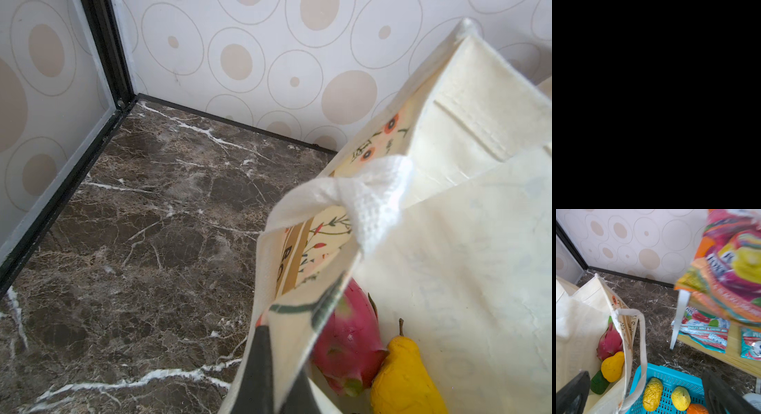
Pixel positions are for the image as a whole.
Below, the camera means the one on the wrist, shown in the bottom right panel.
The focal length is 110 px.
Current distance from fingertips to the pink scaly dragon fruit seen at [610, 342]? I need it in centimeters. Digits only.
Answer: 33
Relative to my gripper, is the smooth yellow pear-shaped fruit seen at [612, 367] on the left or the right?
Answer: left
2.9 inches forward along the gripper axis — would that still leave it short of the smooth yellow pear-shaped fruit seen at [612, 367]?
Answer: Yes.
